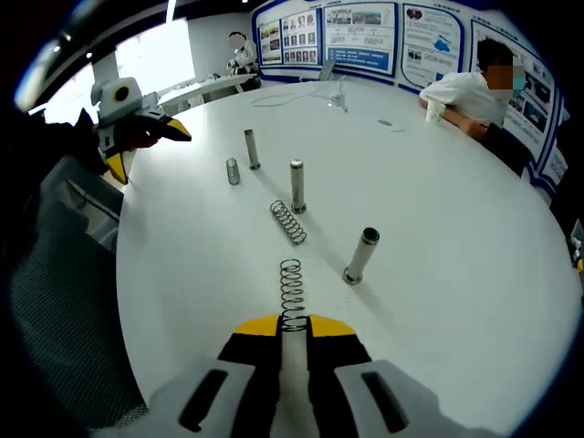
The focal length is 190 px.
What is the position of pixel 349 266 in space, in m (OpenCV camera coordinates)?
(0.043, 0.032, 0.145)

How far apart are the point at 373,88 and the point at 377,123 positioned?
0.707m

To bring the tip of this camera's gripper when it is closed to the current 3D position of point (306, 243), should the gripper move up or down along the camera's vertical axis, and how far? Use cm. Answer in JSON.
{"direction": "up", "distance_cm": 4.6}

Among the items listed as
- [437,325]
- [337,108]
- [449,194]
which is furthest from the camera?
[337,108]

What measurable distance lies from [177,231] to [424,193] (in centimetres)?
32.1

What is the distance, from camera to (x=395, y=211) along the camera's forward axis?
0.202 metres

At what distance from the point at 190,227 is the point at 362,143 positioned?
30.8 cm

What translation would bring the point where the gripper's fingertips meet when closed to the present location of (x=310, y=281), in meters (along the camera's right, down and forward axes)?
(0.009, -0.016, 0.028)

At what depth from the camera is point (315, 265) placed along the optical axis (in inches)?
6.43

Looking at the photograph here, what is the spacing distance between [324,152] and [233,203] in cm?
16.5

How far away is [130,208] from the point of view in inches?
8.91

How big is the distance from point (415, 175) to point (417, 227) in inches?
4.52

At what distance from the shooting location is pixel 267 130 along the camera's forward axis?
359 mm

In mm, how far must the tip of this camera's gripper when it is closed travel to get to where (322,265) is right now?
50

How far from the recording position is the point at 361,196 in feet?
0.716

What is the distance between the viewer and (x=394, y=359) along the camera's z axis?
10.5 cm

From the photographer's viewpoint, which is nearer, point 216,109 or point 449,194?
point 449,194

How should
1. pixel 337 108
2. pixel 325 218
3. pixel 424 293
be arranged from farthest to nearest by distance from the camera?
pixel 337 108 > pixel 325 218 > pixel 424 293

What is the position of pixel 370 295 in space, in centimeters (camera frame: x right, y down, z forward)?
(6.2, 5.7, 14.2)

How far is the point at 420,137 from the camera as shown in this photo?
0.361m

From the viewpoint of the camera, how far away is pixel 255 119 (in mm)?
410

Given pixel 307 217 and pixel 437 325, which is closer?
pixel 437 325

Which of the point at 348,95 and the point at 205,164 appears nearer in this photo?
the point at 205,164

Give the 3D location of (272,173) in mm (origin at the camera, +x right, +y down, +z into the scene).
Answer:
(-31, -70, 252)

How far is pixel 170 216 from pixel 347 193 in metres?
0.223

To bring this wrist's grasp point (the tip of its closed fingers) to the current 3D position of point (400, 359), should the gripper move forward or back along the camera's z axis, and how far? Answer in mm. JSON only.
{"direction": "back", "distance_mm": 21}

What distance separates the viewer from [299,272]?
159 mm
